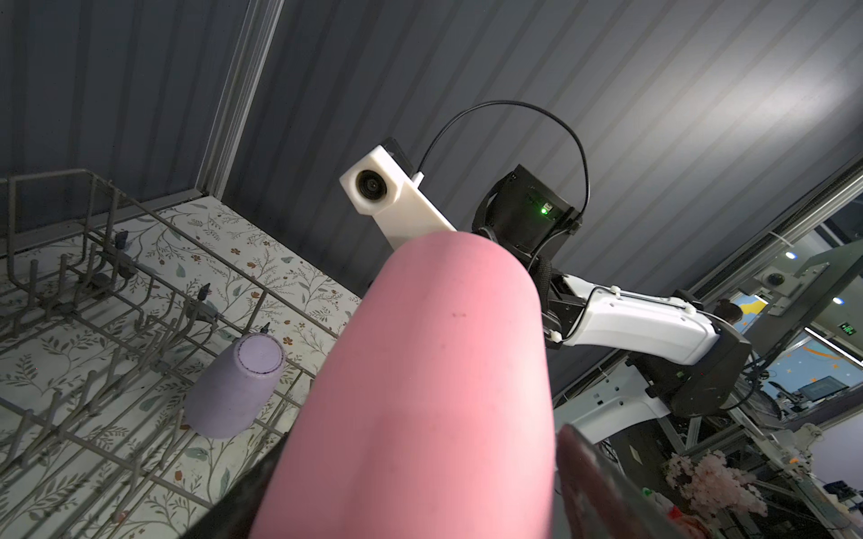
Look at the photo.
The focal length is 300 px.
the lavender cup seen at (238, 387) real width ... 0.071 m
